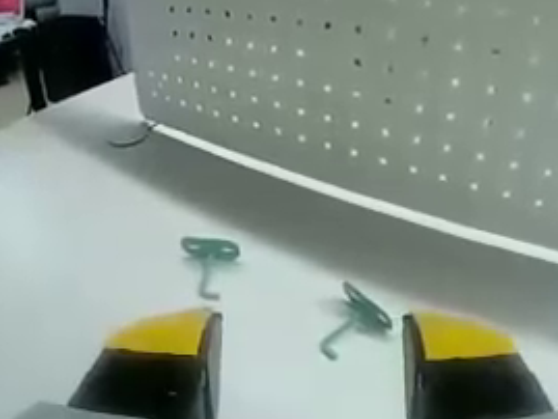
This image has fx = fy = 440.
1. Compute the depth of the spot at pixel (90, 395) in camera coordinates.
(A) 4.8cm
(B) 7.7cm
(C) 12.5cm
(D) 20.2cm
B
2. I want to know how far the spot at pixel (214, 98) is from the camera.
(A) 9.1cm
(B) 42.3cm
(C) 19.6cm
B
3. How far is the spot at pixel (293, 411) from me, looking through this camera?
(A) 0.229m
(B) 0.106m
A
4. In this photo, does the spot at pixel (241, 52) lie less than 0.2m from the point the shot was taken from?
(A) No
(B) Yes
A
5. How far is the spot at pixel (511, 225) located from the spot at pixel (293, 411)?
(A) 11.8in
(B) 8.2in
B
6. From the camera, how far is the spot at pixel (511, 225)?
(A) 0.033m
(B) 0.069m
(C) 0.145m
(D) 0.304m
D
